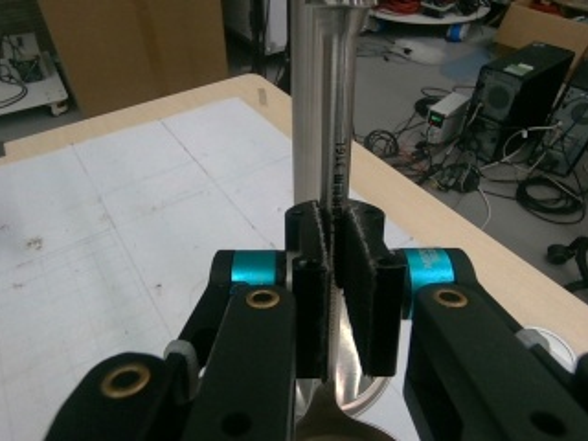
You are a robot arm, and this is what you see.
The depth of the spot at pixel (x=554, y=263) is 1.23 meters.
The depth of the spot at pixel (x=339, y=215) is 0.10 meters.
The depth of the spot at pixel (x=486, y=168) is 1.58 meters.
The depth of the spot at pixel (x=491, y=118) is 1.49 meters.
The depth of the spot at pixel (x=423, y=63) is 2.27 meters.
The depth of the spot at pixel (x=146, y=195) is 0.47 meters.
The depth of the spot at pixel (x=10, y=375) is 0.31 meters.
